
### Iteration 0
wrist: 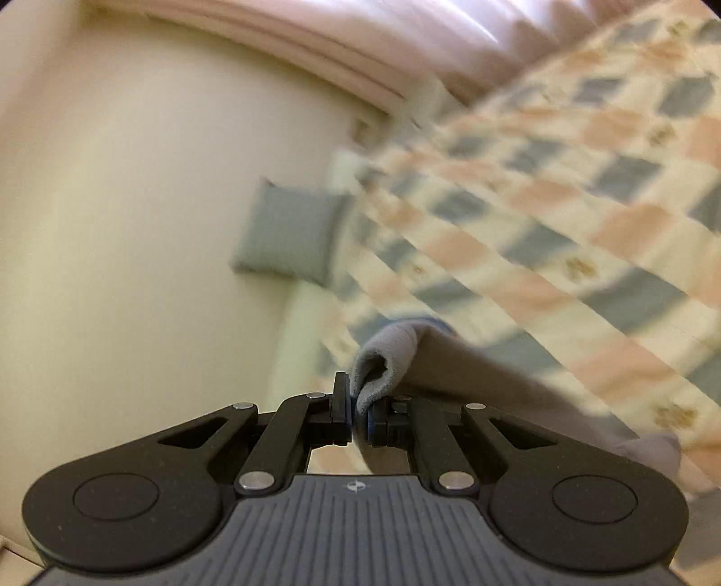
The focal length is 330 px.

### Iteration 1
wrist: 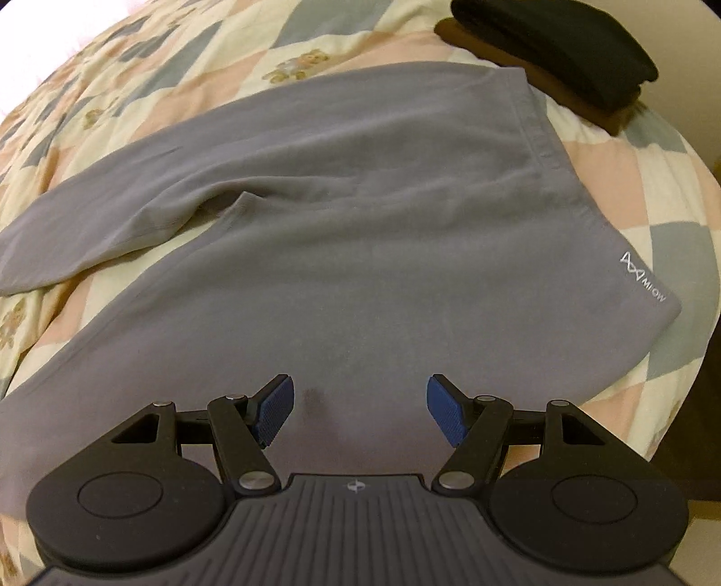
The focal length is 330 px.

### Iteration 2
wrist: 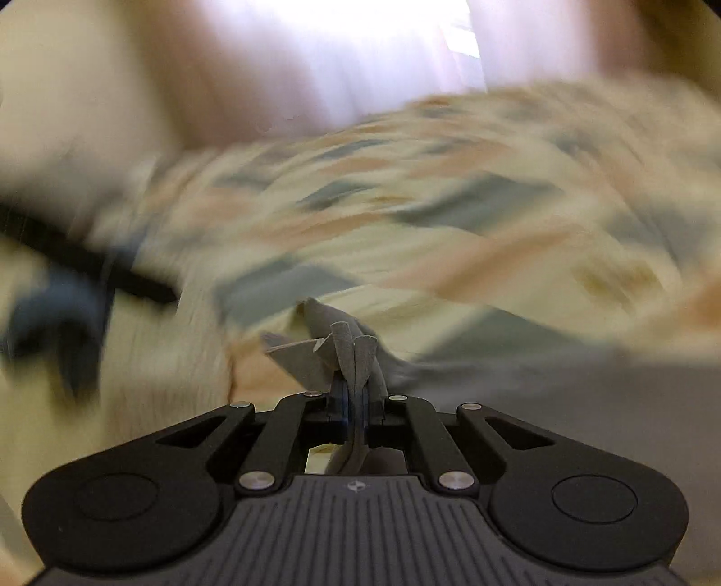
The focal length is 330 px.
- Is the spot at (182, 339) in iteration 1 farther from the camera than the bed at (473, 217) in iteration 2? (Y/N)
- N
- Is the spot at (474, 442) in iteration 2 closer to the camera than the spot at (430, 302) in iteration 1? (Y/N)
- Y
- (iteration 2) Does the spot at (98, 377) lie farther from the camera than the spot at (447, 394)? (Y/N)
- Y
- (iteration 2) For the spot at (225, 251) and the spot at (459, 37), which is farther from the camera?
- the spot at (459, 37)
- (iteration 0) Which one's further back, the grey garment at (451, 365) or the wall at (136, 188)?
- the wall
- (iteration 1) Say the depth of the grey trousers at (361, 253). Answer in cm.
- 22.0 cm
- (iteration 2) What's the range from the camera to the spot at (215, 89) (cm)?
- 142.0 cm
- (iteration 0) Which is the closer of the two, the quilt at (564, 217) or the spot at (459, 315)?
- the quilt at (564, 217)
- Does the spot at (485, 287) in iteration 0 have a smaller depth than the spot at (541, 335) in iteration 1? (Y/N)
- N
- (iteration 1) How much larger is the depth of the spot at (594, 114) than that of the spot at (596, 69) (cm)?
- 3.6 cm
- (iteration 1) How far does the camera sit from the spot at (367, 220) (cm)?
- 22.5 cm
